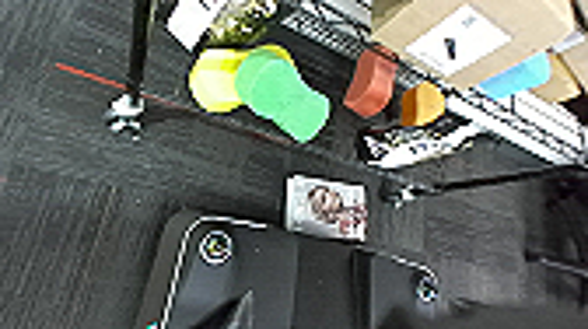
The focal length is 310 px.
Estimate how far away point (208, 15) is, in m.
0.559
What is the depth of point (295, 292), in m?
0.645
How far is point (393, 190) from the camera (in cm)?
113.8
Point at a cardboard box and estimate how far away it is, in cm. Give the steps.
Pixel: (446, 29)
Endpoints: (379, 43), (554, 43)
Size in the image = 554 - 379 = 175 px
True size ≈ 18.6 cm
Depth = focal length · true size / size in the image = 310 · 18.6 / 175 = 32.9 cm
